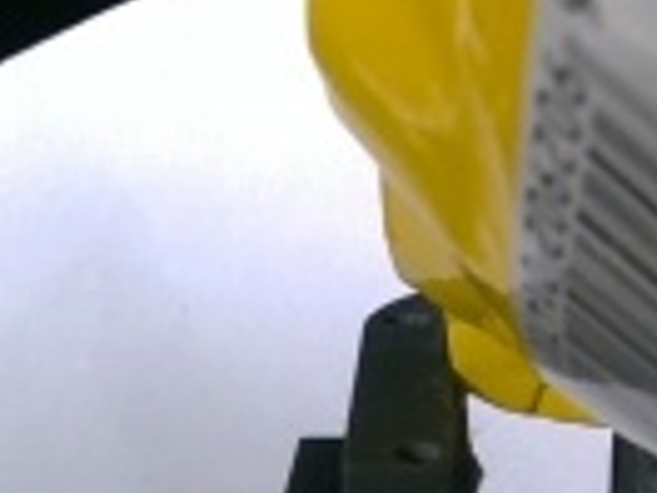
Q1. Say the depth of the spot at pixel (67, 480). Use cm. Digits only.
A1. 26.8

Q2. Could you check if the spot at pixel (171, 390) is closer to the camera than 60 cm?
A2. Yes.

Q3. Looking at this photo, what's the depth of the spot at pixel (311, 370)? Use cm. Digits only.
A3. 26.8

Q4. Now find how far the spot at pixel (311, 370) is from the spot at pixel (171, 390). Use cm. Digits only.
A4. 3.7

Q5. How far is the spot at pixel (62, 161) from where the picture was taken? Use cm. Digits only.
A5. 35.1

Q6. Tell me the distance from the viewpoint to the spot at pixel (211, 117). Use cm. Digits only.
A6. 34.5

